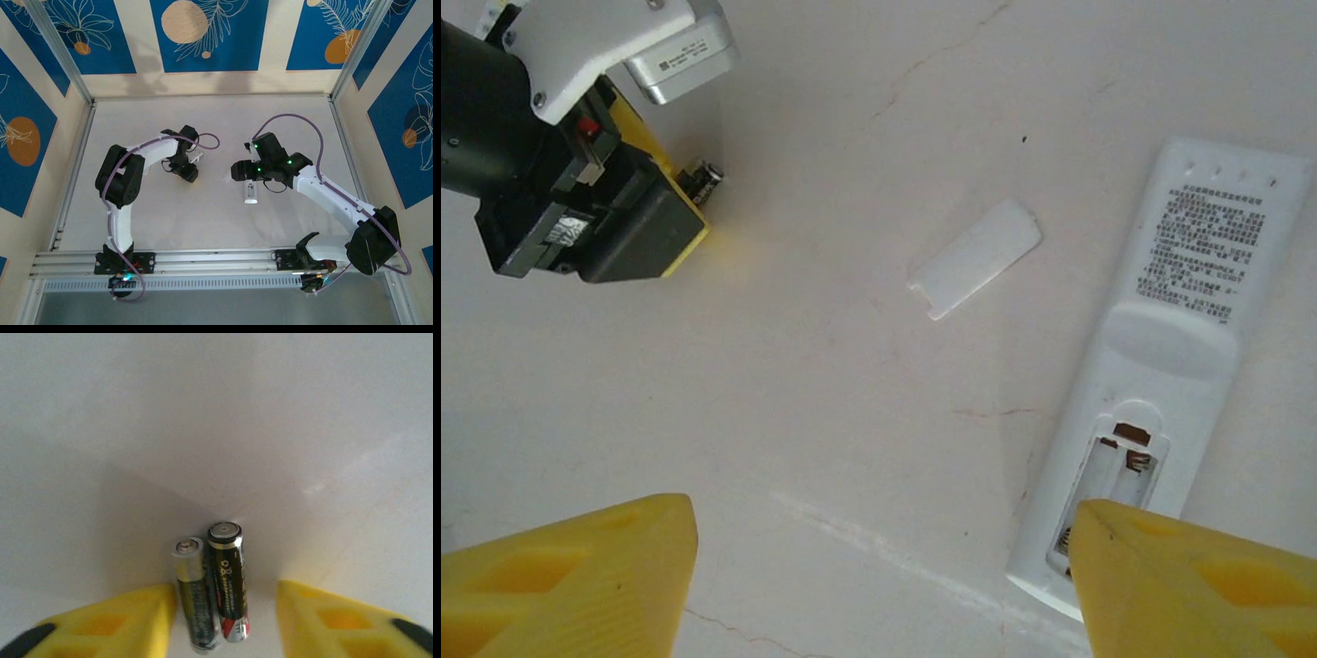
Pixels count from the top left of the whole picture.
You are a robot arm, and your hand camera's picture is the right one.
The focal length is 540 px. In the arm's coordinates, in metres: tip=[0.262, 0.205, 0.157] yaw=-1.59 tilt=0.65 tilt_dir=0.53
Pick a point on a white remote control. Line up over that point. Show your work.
White remote control: pixel (1186, 315)
Going straight down, the gripper lands at: (1007, 433)
Error right in the image ≈ 0.065 m
Error up in the image ≈ 0.046 m
Image right, in the arm's axes = (cos(yaw), sin(yaw)) = (cos(-1.59), sin(-1.59)) = (-0.019, -1.000)
Image up, in the arm's axes = (-sin(yaw), cos(yaw)) = (1.000, -0.019)
Move = error right × image right + error up × image up = 0.065 × (-0.019, -1.000) + 0.046 × (1.000, -0.019) = (0.045, -0.066) m
New position = tip + move = (0.262, 0.205) + (0.045, -0.066) = (0.307, 0.139) m
Distance to move = √(0.045² + (-0.066)²) = 0.080 m
Lined up to begin with (within 0.02 m)? 0.080 ≥ 0.02, so no
